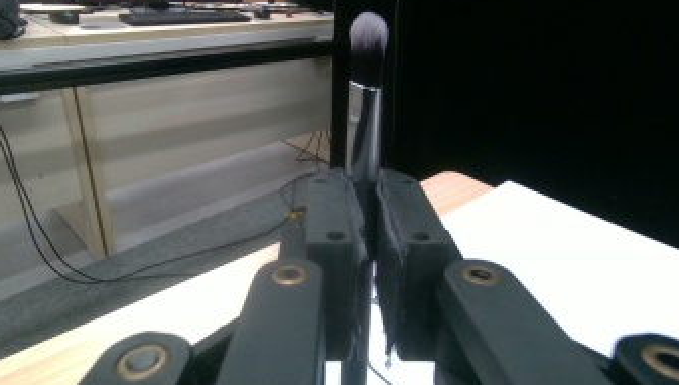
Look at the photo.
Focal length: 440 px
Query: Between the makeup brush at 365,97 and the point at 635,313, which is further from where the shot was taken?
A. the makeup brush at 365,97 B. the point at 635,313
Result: B
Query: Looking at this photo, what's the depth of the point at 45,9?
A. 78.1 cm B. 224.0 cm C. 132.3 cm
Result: C
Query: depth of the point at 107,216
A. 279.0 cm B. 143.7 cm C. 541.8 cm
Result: B
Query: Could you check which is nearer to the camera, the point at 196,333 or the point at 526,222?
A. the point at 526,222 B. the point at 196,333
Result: B
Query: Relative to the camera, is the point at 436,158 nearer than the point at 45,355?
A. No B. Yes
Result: A
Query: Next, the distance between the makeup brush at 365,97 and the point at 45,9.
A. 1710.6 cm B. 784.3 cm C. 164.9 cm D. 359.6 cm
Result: C
